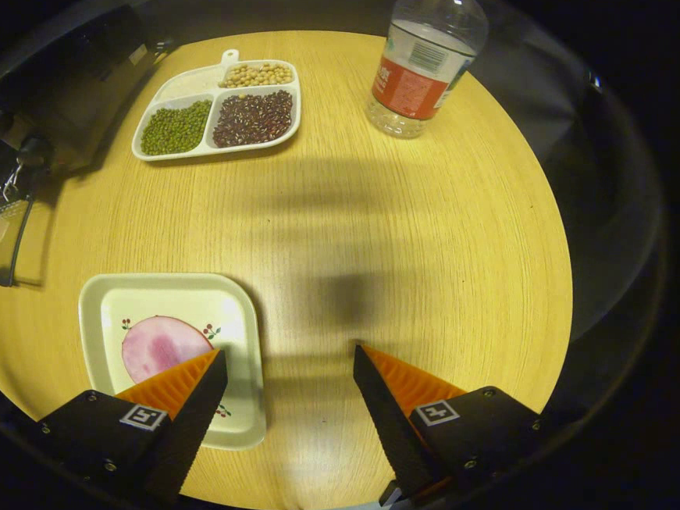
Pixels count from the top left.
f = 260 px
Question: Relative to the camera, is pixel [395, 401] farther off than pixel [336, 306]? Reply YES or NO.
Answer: NO.

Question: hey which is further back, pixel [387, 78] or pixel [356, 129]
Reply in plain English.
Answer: I think pixel [356, 129].

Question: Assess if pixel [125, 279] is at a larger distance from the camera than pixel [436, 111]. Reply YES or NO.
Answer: NO.

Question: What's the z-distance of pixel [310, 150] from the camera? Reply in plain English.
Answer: Estimated at 18.3 centimeters.

